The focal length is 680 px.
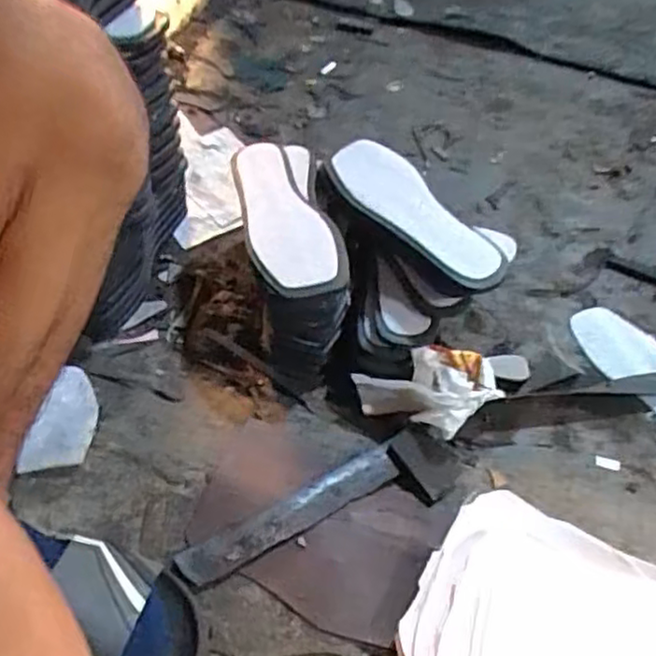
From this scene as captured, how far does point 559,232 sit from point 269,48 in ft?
2.071

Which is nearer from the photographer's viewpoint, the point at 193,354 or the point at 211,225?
the point at 193,354

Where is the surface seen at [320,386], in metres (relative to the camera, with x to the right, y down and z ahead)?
(-0.009, 0.068, 0.783)

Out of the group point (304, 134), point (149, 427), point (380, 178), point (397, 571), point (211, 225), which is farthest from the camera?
point (304, 134)

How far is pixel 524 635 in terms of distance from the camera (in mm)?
538

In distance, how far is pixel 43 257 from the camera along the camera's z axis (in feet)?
1.259

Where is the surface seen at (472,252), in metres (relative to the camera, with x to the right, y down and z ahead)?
(0.150, -0.078, 0.705)

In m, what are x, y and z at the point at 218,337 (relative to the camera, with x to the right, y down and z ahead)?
(-0.129, 0.012, 0.796)

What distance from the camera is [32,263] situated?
1.262 feet

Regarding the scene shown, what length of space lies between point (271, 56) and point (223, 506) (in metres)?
0.860

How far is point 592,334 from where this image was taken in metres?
0.828

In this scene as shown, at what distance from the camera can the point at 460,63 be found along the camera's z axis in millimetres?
1153

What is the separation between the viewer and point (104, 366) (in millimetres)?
749

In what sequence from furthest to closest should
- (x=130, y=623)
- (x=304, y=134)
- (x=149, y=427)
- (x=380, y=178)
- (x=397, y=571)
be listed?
(x=304, y=134) → (x=380, y=178) → (x=149, y=427) → (x=397, y=571) → (x=130, y=623)

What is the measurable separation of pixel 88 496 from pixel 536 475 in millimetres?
452

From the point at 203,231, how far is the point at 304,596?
522 mm

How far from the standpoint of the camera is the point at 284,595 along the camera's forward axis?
0.586 metres

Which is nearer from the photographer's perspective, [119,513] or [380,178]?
[119,513]

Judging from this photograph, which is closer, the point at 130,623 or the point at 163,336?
the point at 130,623

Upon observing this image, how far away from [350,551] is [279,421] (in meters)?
0.174

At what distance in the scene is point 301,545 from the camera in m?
0.609

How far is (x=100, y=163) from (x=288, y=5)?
1095mm

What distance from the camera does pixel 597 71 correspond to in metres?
1.156
